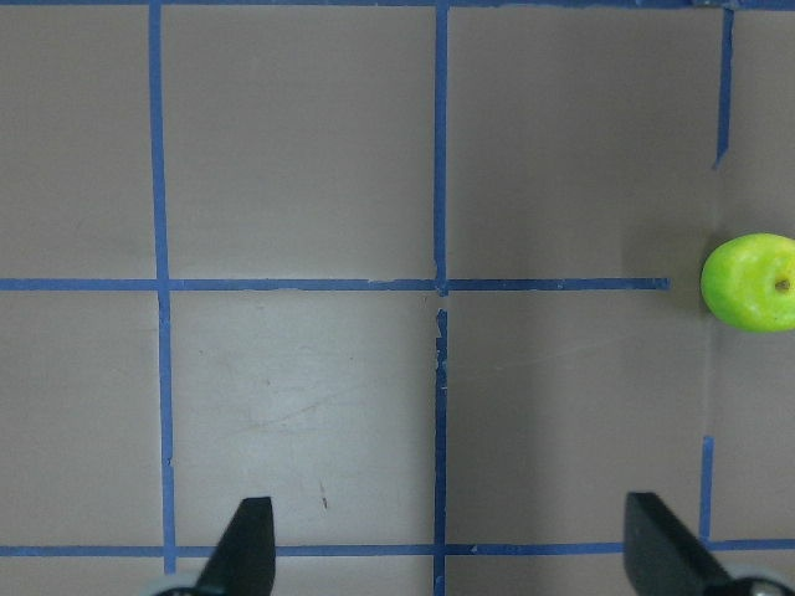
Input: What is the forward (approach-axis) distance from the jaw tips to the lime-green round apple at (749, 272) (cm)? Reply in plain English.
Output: Around 29.0cm forward.
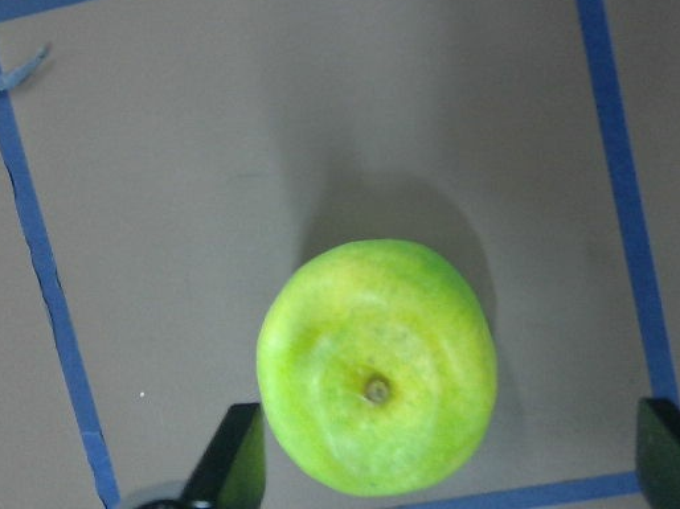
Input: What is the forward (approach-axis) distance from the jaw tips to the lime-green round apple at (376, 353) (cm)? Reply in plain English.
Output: Around 2.8cm forward.
